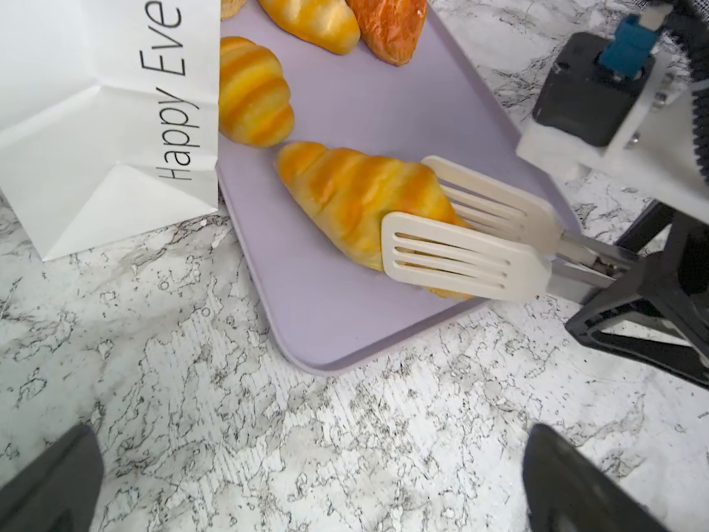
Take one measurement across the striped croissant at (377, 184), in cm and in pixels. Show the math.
Real size ~ 7.2 cm
Opposite edges: (314, 223), (415, 162)
Size in pixels = sqrt((415 - 314)**2 + (223 - 162)**2) = 118 px
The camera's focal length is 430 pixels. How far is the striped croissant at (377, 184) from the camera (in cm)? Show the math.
Distance from the camera = focal length * real size / size in pixels = 430 * 7.2 / 118 = 26.2 cm
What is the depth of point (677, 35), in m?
0.14
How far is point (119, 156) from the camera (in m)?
0.23
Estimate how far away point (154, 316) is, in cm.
26.3
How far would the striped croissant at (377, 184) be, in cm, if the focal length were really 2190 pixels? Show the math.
Distance from the camera = focal length * real size / size in pixels = 2190 * 7.2 / 118 = 133.6 cm
